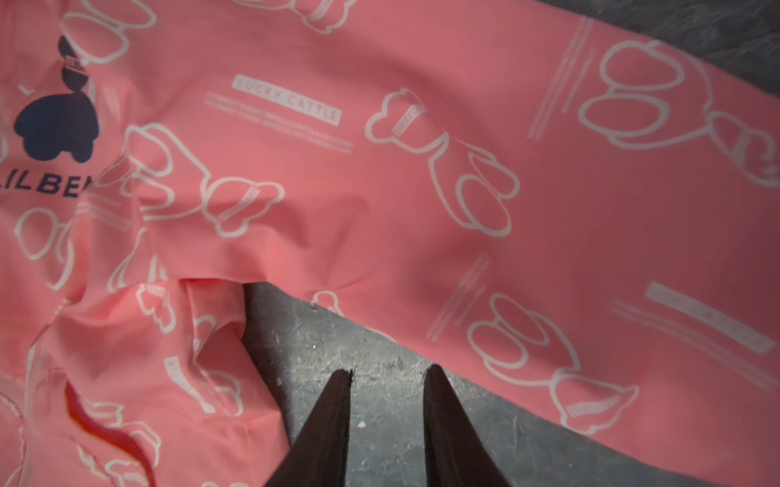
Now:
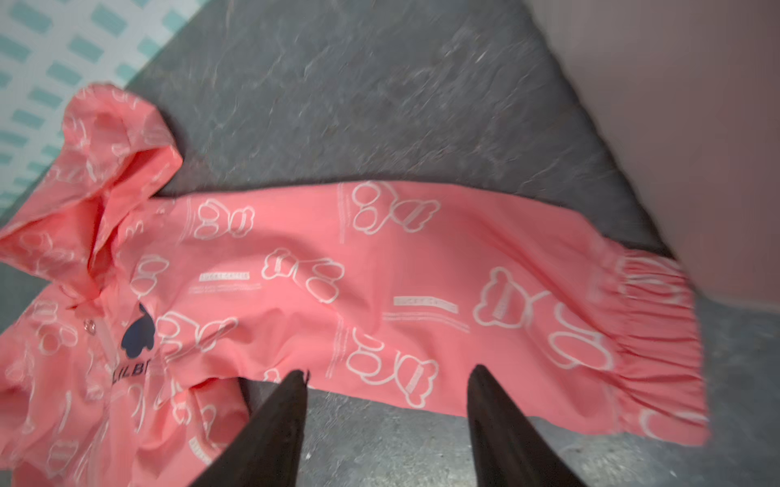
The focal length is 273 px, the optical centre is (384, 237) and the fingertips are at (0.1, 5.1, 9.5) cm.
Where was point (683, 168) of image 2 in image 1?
out of view
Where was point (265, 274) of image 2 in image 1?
[371, 129]
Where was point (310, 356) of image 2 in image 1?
[402, 298]
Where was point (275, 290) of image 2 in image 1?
[376, 168]
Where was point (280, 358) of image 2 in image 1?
[348, 280]
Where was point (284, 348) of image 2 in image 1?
[360, 269]
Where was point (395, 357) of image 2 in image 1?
[563, 361]
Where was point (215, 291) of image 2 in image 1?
[259, 122]
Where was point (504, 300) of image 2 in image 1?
out of view
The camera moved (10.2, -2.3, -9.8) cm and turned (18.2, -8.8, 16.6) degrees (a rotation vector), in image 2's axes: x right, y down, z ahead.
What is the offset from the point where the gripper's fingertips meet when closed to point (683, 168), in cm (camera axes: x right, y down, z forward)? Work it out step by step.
Same point in image 1: out of view, so can't triangulate
Estimated depth: about 10.4 cm
Right of the camera: about 11.5 cm
Down from the camera: about -2.4 cm
Offset = (right, down, depth) - fingertips = (11.5, -2.4, 10.4) - (0.1, 5.1, 9.5) = (11.4, -7.5, 0.9) cm
Would closing now pinch that exact spot? no
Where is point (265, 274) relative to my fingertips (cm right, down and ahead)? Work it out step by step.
Same point in image 1: (371, 129)
Lens distortion: small
Corrected for the turn = (371, 129) rotated by (-18.2, 8.8, -16.6) degrees = (396, 222)
Shift in x = 396 - 265 = 131 px
Pixels from centre = 396 - 384 = 12 px
Depth = (focal length * move right - pixels from centre * move ahead) / shift = (273 * 10.2 - 12 * (-9.8)) / 131 = (2784.6 - (-117.6)) / 131 = 2902.2 / 131 = 22.2 cm
Right of the camera: about -9.6 cm
Down from the camera: about 2.8 cm
Offset = (right, down, depth) - fingertips = (-9.6, 2.8, 22.2) - (0.1, 5.1, 9.5) = (-9.7, -2.3, 12.7) cm
Would closing now pinch that exact spot? no
